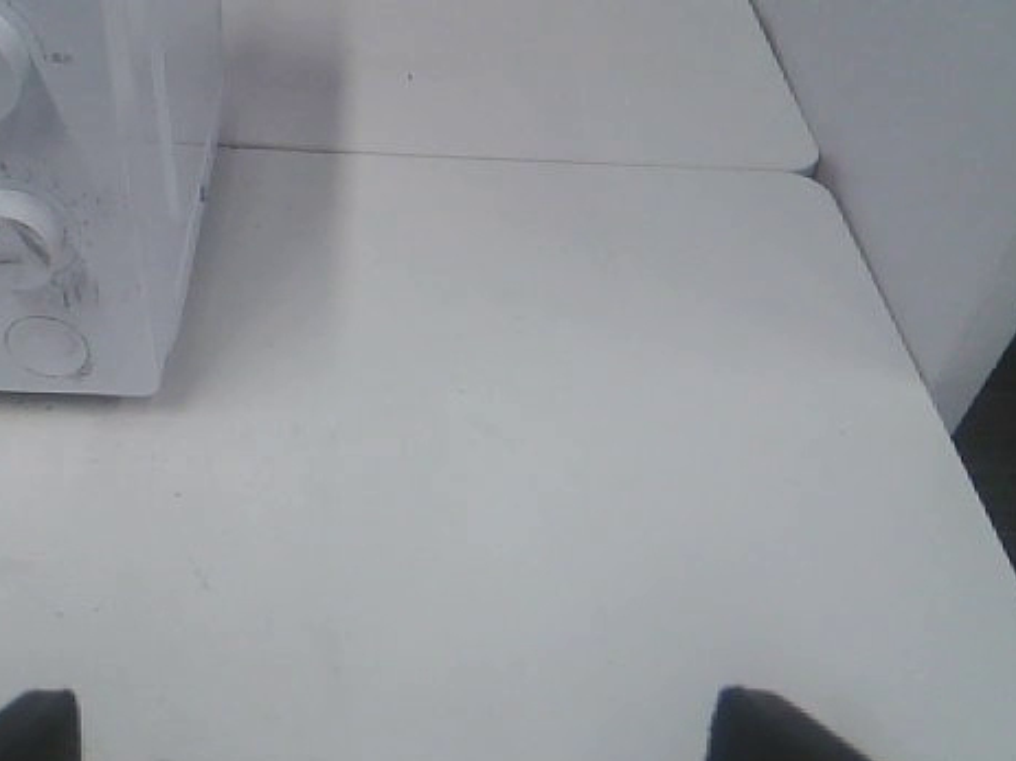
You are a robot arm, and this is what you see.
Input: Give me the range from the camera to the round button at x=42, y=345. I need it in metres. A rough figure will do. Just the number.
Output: 0.49
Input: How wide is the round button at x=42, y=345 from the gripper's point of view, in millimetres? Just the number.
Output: 36
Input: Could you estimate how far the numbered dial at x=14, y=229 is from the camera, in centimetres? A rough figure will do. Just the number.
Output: 43
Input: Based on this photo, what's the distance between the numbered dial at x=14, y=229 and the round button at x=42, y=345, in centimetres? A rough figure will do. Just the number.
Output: 8
